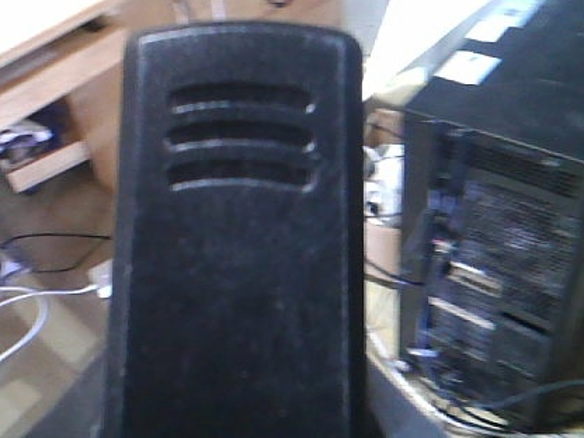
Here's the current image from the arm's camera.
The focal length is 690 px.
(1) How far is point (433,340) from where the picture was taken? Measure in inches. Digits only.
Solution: 47.7
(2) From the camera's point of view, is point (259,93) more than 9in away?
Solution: No.
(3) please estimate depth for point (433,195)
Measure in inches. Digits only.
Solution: 39.0
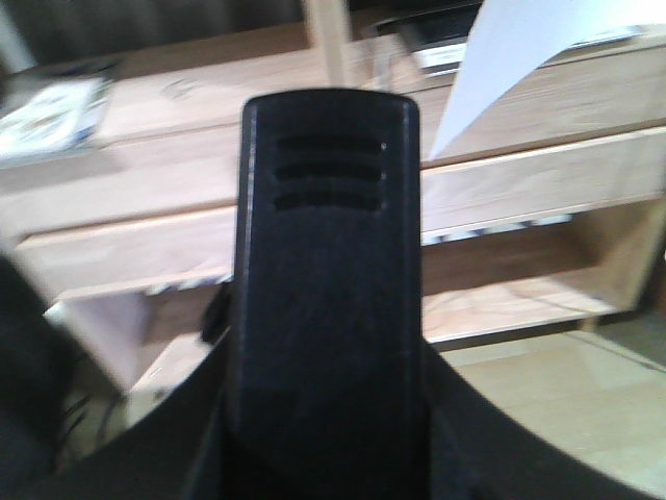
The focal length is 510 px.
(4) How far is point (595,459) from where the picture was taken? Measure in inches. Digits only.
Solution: 40.4
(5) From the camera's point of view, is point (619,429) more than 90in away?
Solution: No.
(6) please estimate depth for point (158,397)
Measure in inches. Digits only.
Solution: 48.1
